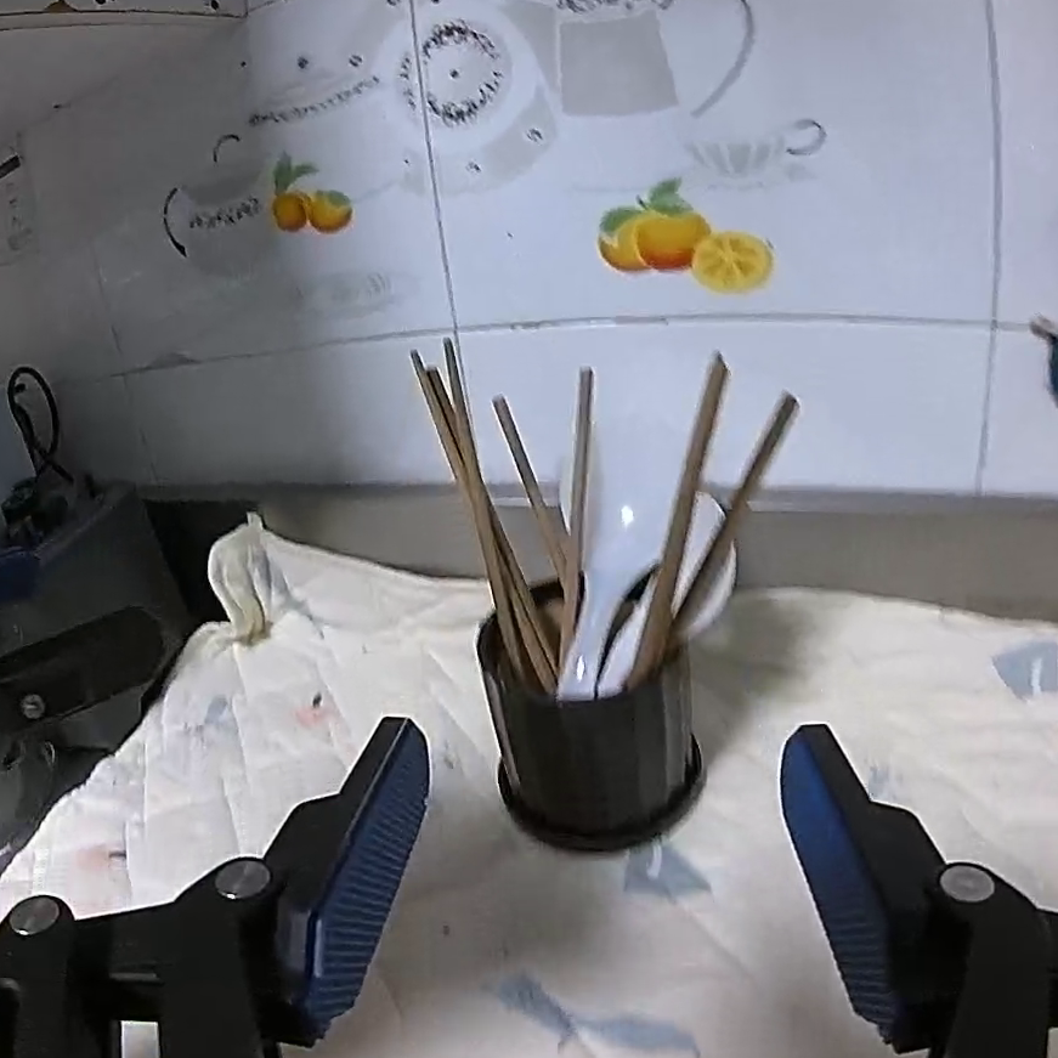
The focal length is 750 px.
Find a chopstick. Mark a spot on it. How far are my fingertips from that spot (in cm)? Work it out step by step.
Where the fingertips would meet: pixel (606, 740), depth ≈ 12.9 cm
Chopstick: pixel (781, 422), depth ≈ 30.8 cm
Forward = object depth - fingertip depth = 30.8 - 12.9 = 17.9 cm
Right of the fingertips ≈ 7.6 cm
Down from the fingertips ≈ -8.4 cm
Total distance = √(forward² + right² + down²) = √(17.9² + 7.6² + (-8.4)²) = 21.2 cm
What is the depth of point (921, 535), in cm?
42.7
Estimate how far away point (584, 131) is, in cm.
37.8
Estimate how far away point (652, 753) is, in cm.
34.6
